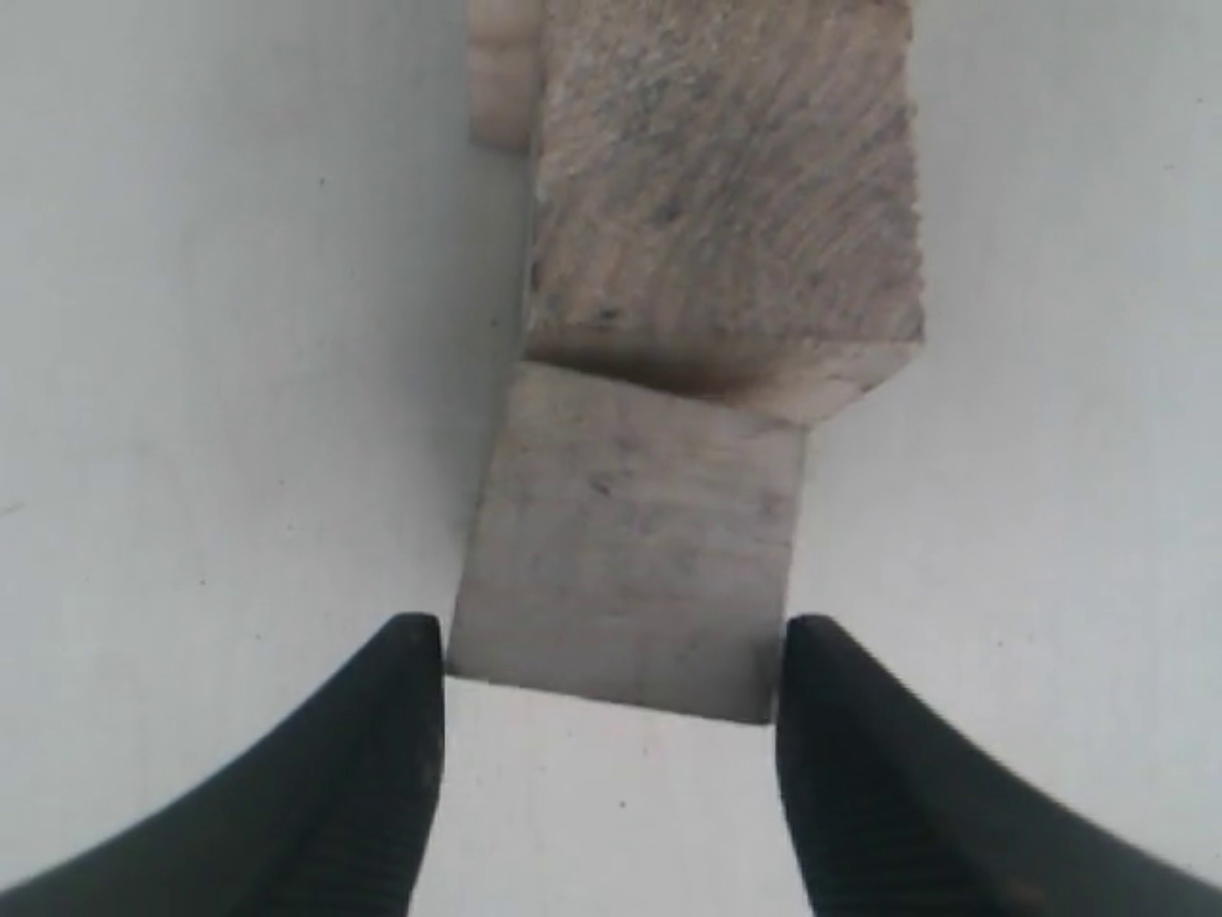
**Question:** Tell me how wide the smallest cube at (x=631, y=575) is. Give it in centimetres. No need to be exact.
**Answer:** 4

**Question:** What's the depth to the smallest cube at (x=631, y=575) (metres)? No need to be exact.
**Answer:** 0.11

